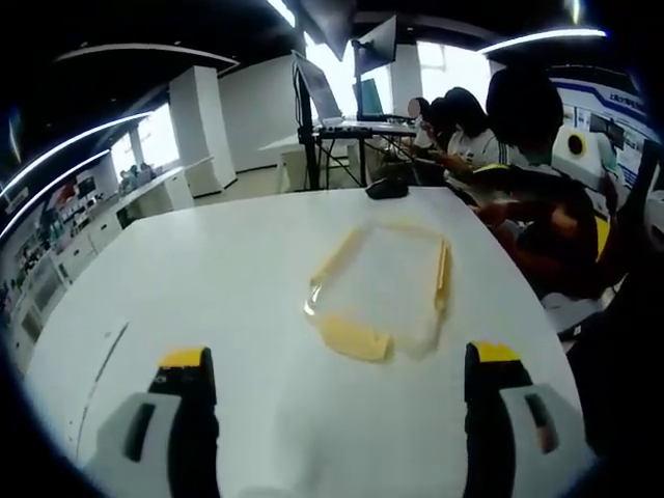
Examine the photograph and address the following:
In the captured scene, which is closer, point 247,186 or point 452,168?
point 452,168

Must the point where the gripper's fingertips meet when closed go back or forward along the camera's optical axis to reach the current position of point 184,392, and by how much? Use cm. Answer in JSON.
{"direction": "back", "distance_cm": 7.0}

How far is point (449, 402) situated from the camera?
4.89 inches

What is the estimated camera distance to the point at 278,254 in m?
0.321

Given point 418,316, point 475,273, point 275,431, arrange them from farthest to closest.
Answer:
point 475,273 > point 418,316 > point 275,431

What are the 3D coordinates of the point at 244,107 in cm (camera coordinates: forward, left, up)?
(378.7, 201.7, 311.1)

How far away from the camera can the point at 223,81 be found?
3401 mm

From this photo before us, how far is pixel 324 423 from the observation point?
0.416 ft

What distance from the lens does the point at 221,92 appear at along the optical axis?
355.0 centimetres

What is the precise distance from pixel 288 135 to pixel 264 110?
0.835 m

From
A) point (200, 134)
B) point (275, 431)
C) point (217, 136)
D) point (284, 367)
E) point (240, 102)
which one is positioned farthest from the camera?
point (240, 102)

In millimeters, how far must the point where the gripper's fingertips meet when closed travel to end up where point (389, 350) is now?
82

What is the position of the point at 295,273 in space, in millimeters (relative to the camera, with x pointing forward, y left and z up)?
(282, 53, -32)

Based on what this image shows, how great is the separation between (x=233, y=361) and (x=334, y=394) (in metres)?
0.103

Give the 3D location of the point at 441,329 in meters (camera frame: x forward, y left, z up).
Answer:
(0.184, -0.102, -0.078)

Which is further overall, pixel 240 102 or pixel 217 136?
pixel 240 102

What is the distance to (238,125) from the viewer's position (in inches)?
157.04

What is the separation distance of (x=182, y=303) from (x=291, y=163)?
2635 millimetres

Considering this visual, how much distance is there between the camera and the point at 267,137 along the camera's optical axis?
4.171 meters

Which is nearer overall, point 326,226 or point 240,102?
point 326,226

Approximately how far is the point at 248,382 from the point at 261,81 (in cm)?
521.6

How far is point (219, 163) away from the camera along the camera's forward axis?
11.440 ft

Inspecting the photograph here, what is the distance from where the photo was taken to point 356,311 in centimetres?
21.9

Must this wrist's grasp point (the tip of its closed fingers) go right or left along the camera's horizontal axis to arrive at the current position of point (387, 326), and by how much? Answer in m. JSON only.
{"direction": "right", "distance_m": 0.052}

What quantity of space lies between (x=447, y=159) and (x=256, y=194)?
107.22 inches

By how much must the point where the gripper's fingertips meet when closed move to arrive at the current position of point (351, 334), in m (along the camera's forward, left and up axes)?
(0.065, -0.016, -0.028)

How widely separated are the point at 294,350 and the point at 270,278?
0.380ft
